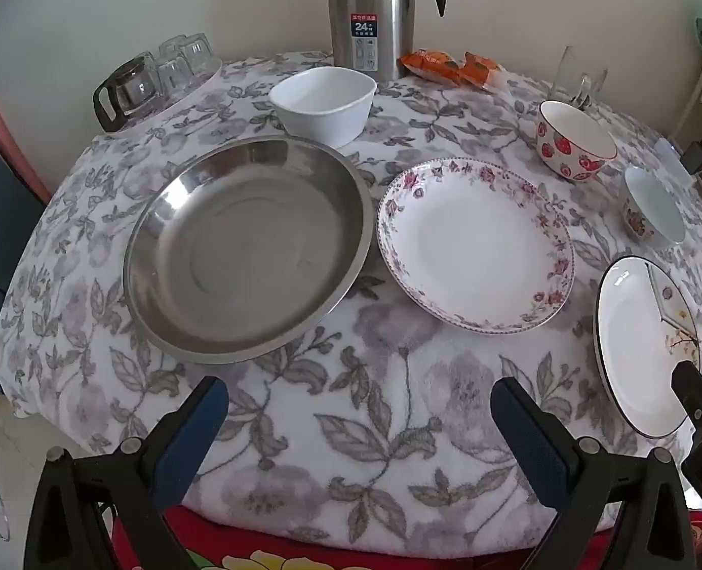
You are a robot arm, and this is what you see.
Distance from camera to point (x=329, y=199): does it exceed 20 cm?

Yes.

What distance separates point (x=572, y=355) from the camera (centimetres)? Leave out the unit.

20.9

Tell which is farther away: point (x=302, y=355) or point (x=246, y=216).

point (x=246, y=216)

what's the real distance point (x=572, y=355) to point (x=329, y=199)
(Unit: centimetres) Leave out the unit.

26.1

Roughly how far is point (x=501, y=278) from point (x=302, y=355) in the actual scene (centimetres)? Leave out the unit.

17.4

